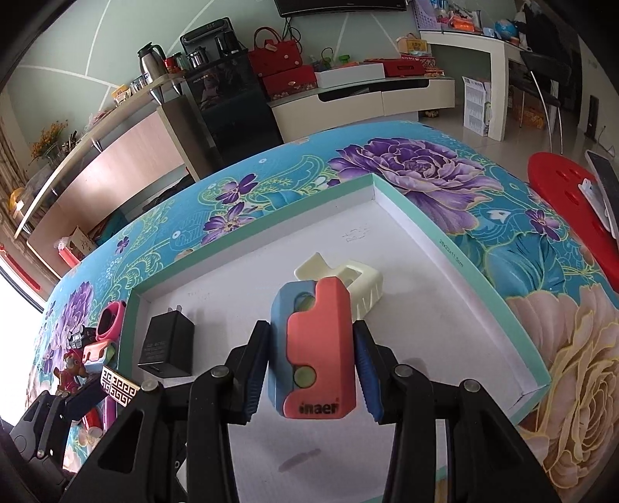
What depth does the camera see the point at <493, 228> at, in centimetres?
16.7 centimetres.

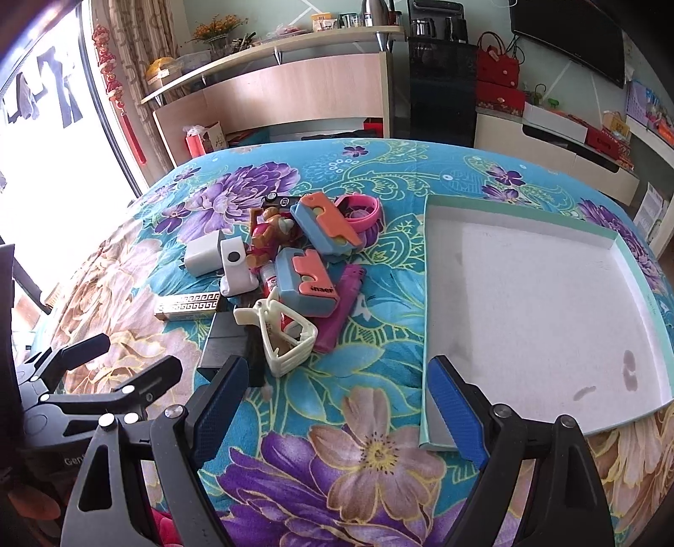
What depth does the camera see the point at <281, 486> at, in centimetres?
12.1 centimetres.

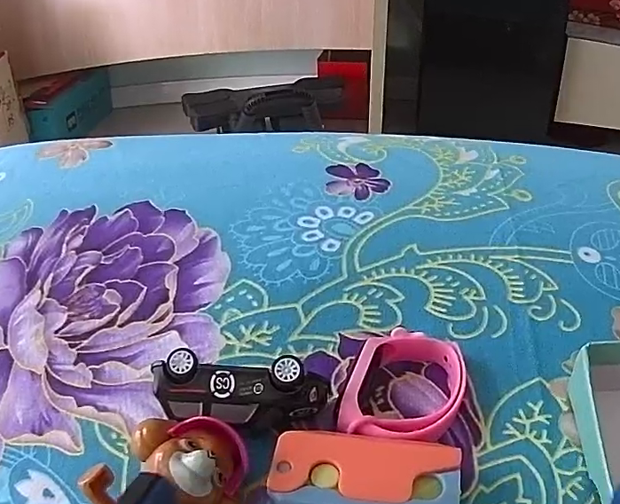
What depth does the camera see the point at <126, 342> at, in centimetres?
26.5 centimetres.

